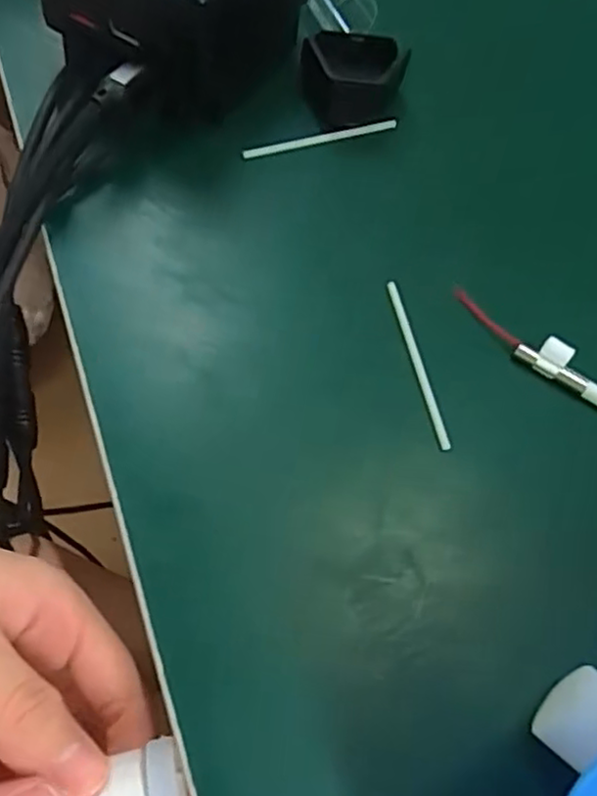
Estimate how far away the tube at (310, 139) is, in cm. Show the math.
Edge pixels: (241, 156), (397, 124)
Actual size ≈ 5.9 cm
Size in pixels = √((397 − 241)² + (156 − 124)²) = 159 px
Focal length ≈ 670 px
Distance from the camera = focal length × actual size ÷ size in pixels = 670 × 5.9 ÷ 159 = 24.9 cm
